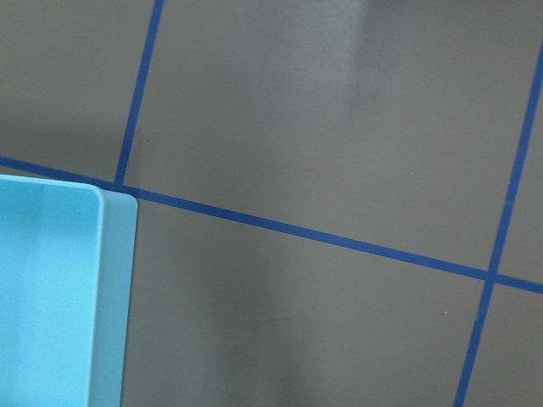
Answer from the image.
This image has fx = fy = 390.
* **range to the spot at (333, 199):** 41.2 cm
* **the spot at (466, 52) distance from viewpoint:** 40.1 cm
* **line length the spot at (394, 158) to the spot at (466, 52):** 13.0 cm
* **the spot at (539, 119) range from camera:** 40.1 cm
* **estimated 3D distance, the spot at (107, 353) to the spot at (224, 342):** 11.9 cm
